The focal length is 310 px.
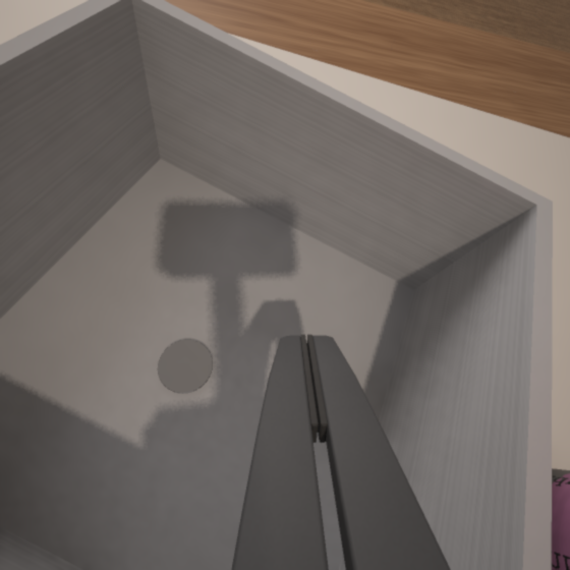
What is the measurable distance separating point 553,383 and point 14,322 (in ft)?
0.99

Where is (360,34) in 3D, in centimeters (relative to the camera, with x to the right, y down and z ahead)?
(8.1, -26.7, 33.0)

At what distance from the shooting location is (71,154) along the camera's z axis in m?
0.13

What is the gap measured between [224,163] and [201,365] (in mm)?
113

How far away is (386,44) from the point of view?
332 mm

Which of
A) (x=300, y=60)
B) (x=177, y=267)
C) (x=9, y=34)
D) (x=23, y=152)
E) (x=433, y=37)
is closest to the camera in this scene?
(x=23, y=152)

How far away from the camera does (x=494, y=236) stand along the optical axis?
0.464ft

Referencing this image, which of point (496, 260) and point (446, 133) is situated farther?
point (446, 133)

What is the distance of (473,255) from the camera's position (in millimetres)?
150

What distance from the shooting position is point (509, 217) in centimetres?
13.3

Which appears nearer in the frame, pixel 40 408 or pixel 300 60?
pixel 40 408

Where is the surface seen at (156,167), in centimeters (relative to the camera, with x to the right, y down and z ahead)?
(-8.1, -7.4, 19.5)

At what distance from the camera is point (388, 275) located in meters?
0.20

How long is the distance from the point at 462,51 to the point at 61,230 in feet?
1.50

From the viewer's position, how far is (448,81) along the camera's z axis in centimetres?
32.7

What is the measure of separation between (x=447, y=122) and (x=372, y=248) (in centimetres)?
19.9

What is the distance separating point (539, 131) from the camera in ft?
1.06
